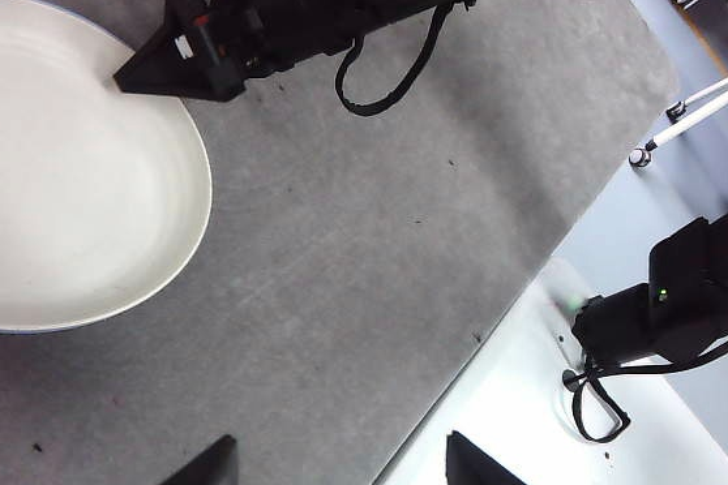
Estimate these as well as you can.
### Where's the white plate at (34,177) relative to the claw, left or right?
left

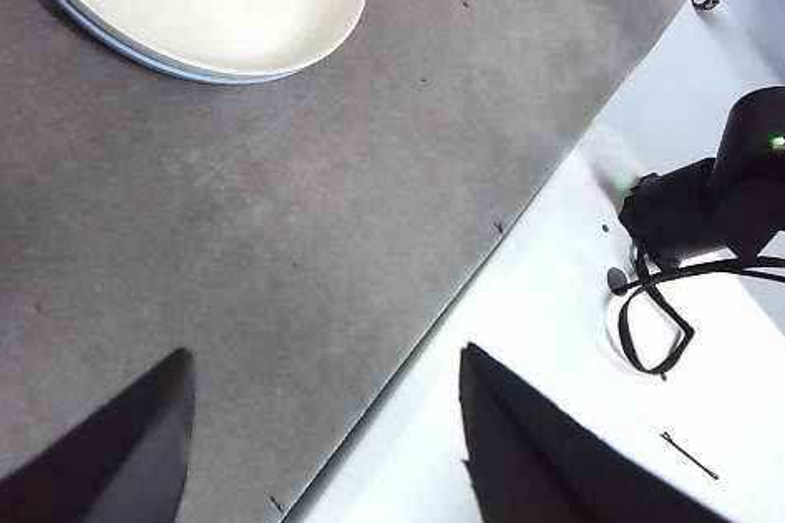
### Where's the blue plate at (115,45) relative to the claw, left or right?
left

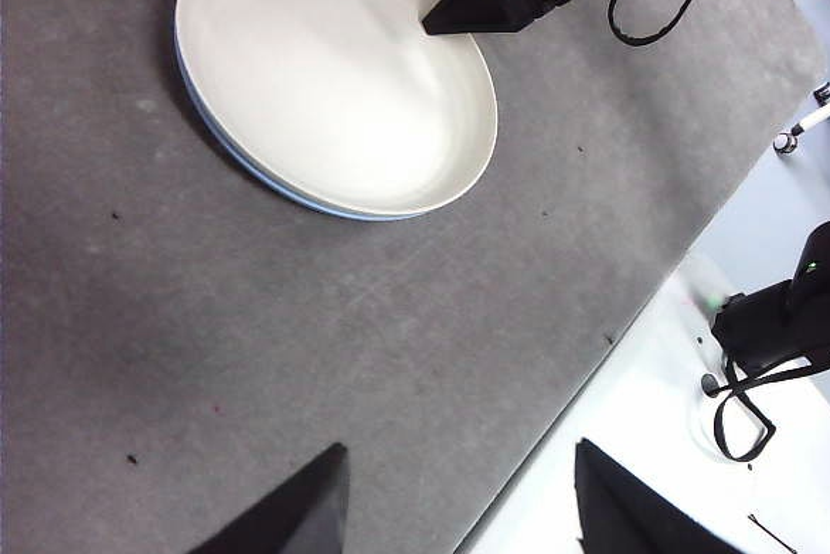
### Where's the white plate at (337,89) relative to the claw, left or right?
left

